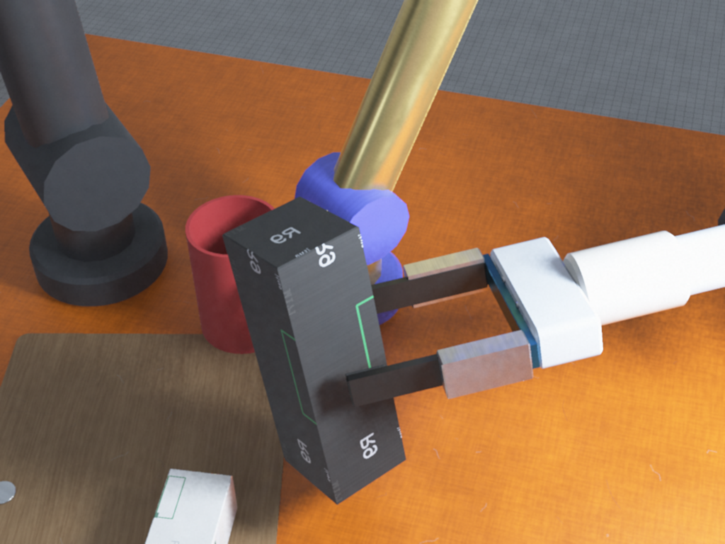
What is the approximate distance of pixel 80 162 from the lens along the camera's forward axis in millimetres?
880

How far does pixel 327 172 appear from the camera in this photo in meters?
0.90

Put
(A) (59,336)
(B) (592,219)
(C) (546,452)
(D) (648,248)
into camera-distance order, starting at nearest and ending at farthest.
1. (D) (648,248)
2. (C) (546,452)
3. (A) (59,336)
4. (B) (592,219)

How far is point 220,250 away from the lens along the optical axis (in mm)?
944

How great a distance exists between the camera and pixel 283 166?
112.7 cm

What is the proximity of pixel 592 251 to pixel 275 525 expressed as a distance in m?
0.31

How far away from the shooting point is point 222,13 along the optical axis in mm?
2670

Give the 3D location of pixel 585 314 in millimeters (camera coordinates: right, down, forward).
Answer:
(145, 28, 704)

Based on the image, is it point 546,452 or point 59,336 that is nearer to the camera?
point 546,452

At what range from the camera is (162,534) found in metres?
0.75

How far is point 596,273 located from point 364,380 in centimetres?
17.4

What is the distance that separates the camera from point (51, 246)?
989 mm

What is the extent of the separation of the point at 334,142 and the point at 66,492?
48.9 cm

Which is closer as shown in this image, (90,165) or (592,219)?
(90,165)

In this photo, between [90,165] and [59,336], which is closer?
[90,165]

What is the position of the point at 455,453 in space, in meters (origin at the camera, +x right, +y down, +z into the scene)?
(0.074, 0.143, 0.855)

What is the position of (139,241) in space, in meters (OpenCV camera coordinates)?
(-0.204, -0.028, 0.991)

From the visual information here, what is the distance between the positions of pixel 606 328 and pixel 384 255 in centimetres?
21.0

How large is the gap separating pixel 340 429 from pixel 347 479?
44mm

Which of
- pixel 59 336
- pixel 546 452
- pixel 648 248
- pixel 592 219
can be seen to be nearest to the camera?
pixel 648 248

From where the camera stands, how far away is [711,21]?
2612 mm

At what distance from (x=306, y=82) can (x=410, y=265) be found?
502mm

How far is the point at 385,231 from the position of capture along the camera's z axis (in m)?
0.90
